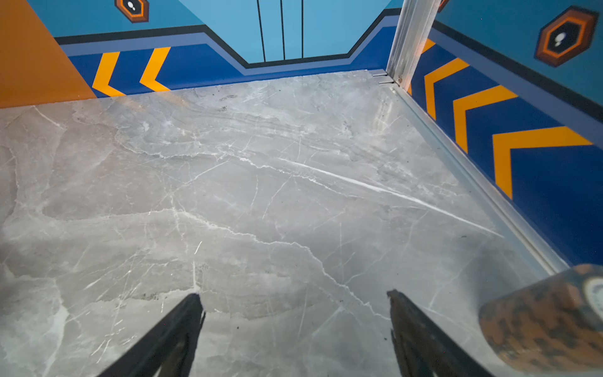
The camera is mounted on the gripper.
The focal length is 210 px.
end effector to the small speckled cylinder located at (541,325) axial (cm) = 0.9
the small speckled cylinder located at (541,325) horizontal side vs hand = right
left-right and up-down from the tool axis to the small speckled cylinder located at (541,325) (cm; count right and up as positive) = (13.3, -2.7)
